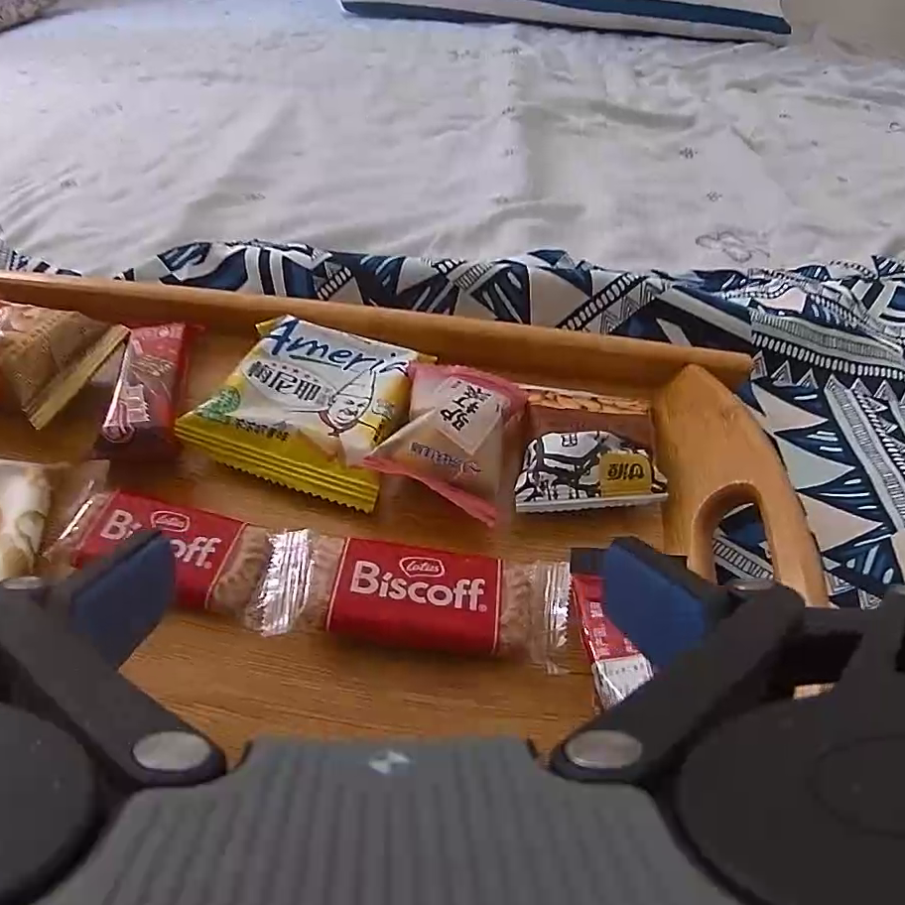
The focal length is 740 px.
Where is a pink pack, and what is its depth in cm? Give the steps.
Location: (460, 429)
Endpoints: (410, 409), (517, 463)
Span in pixels = √((517 - 410)² + (463 - 409)²) = 120 px
Physical span ≈ 4.1 cm
Distance = focal length × physical span / span in pixels = 740 × 4.1 / 120 = 25.3 cm
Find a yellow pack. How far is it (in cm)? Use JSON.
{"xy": [312, 414], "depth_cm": 25.5}
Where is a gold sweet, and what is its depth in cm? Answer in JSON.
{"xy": [9, 523], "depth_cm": 21.1}
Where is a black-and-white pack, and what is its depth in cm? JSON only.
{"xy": [589, 473], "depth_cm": 23.3}
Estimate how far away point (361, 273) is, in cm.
33.4
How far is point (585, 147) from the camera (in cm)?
53.9
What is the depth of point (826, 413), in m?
0.288
